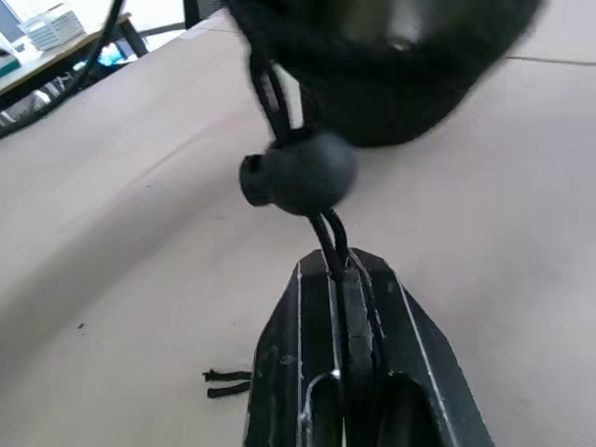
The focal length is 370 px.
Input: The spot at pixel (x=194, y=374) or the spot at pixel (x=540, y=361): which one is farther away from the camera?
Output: the spot at pixel (x=194, y=374)
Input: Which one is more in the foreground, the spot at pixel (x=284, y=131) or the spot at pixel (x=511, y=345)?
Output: the spot at pixel (x=284, y=131)
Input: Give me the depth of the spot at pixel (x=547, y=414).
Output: 8.8 cm
